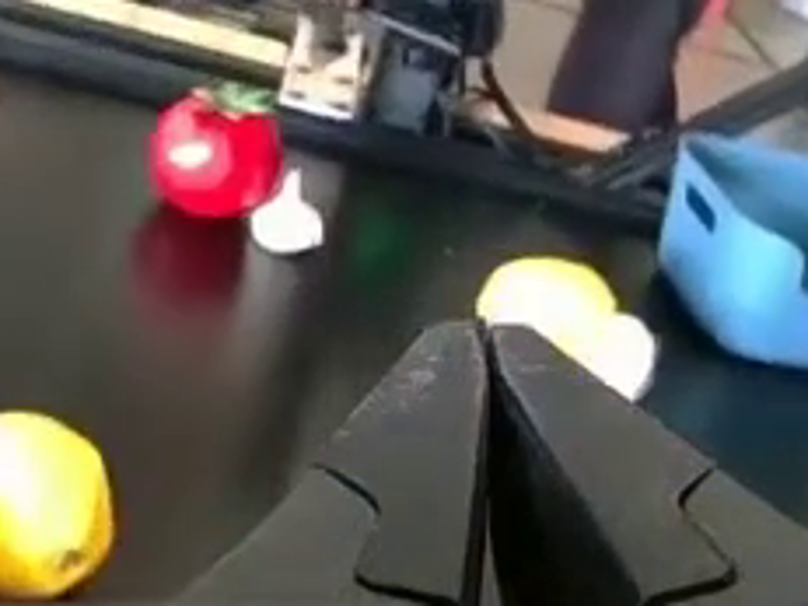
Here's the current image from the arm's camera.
(1) Turning the picture a quarter turn counterclockwise, is the lemon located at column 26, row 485 then below or above the red tomato located at column 215, row 141?
Solution: Below.
(2) When rendering a z-buffer whose values increase with distance from the camera, which has the larger value, the red tomato located at column 215, row 141 or the lemon?
Solution: The red tomato.
(3) If the wrist camera were aimed at the lemon, which way should it pan to aim at the red tomato located at column 215, row 141, right or left?
Solution: Right.
(4) If a printer prints this photo starting from its top edge, which of the red tomato located at column 215, row 141 or the lemon gets printed first?
Solution: The red tomato.
(5) Compared with the lemon, does the red tomato located at column 215, row 141 have more room between it and the photo's bottom edge?
Solution: Yes.
